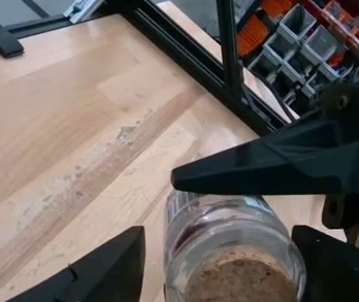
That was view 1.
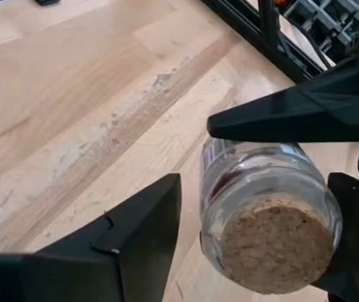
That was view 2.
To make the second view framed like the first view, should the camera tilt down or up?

Up.

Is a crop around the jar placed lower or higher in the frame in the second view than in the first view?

Higher.

